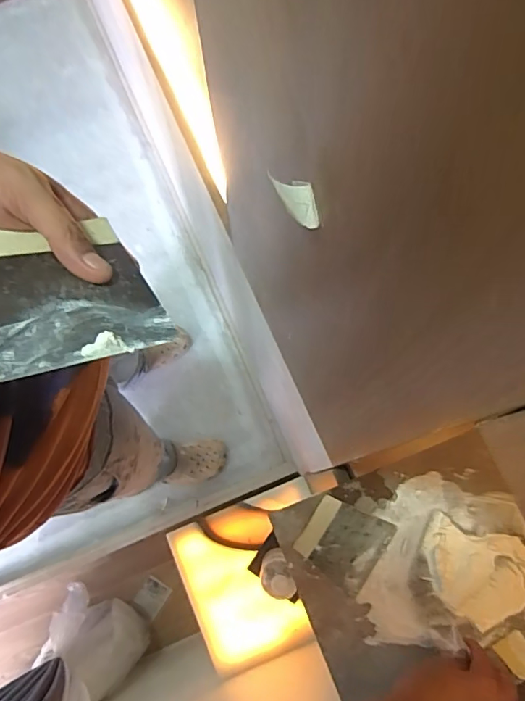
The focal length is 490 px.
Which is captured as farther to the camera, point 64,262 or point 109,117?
point 109,117

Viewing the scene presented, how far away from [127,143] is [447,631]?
180.9 centimetres

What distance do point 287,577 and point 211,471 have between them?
0.551 metres

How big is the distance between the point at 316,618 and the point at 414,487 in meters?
0.215

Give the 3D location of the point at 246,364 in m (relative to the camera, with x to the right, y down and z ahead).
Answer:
(-0.050, 0.053, 1.534)

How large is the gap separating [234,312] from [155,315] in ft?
4.208

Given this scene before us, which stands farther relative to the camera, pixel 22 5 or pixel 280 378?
pixel 22 5

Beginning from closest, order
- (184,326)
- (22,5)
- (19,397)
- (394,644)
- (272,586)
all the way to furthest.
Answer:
(19,397) < (394,644) < (272,586) < (184,326) < (22,5)

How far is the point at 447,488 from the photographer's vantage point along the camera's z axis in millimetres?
649

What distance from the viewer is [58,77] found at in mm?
1994

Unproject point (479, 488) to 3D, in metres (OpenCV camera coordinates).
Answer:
(0.290, 0.188, 0.648)

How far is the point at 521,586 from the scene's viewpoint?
613 mm

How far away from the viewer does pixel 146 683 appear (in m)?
1.335

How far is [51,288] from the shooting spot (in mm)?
283

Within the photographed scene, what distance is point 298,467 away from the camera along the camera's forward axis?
142.1cm

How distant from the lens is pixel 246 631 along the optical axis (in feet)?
3.790

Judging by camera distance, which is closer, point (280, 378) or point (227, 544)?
point (227, 544)

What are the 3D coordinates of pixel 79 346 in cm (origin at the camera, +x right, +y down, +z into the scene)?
(-9.8, -0.1, 26.4)

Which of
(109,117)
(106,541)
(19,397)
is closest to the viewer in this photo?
(19,397)

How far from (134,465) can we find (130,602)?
4.327 feet

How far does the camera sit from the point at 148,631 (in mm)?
1694

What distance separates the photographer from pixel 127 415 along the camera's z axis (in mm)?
672

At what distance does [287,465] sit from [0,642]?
122.3 cm
